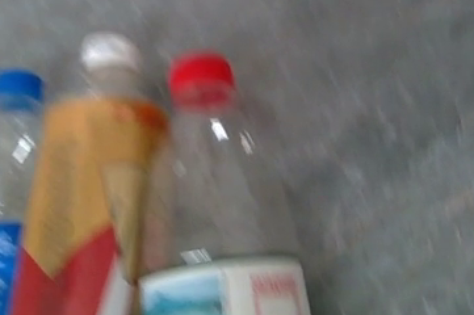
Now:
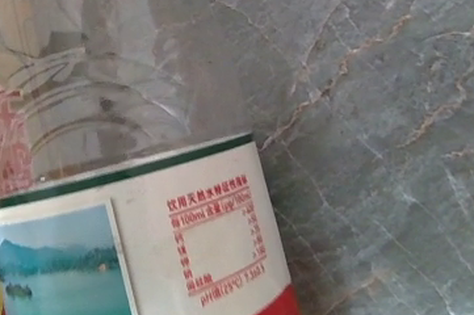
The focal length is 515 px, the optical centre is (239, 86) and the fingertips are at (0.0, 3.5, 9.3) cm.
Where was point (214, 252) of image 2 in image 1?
[274, 314]
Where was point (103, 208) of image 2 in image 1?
[216, 278]
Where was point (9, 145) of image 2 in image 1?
[167, 244]
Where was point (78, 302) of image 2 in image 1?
out of view
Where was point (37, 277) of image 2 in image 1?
[173, 314]
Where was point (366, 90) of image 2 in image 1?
[373, 244]
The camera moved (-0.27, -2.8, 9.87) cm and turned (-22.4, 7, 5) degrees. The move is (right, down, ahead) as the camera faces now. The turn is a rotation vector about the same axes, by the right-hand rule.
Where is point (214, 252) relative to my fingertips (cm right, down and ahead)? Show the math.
In image 1: (274, 314)
Lens distortion: small
Corrected for the turn = (274, 314) rotated by (22.4, -7, -5) degrees = (220, 98)
Disparity in y = 98 − 252 = -154 px
Pixels from centre = 98 − 86 = 12 px
Depth = (focal length × move down − pixels from centre × move ahead) / disparity = (515 × (-2.8) − 12 × 9.87) / (-154) = (-1442 − 118.44) / (-154) = -1560.44 / (-154) = 10.1 cm
Right of the camera = (x − centre x) × depth / focal length = (214 − 239) × 10.1 / 515 = -0.5 cm
Down from the camera = (y − centre y) × depth / focal length = (252 − 86) × 10.1 / 515 = 3.3 cm
Offset = (right, down, depth) − fingertips = (-0.5, 3.3, 10.1) − (0.0, 3.5, 9.3) = (-0.5, -0.2, 0.8) cm
Would the fingertips close on that exact spot? maybe
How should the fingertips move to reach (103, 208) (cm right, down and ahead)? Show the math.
In image 1: (216, 278)
Lens distortion: small
Corrected for the turn = (216, 278) rotated by (22.4, -7, -5) degrees = (163, 73)
Disparity in y = 73 − 208 = -135 px
Pixels from centre = 73 − 86 = -13 px
Depth = (focal length × move down − pixels from centre × move ahead) / disparity = (515 × (-2.8) − (-13) × 9.87) / (-135) = (-1442 − (-128.31)) / (-135) = -1313.69 / (-135) = 9.7 cm
Right of the camera = (x − centre x) × depth / focal length = (103 − 239) × 9.7 / 515 = -2.6 cm
Down from the camera = (y − centre y) × depth / focal length = (208 − 86) × 9.7 / 515 = 2.3 cm
Offset = (right, down, depth) − fingertips = (-2.6, 2.3, 9.7) − (0.0, 3.5, 9.3) = (-2.6, -1.2, 0.4) cm
Would the fingertips close on that exact spot? maybe
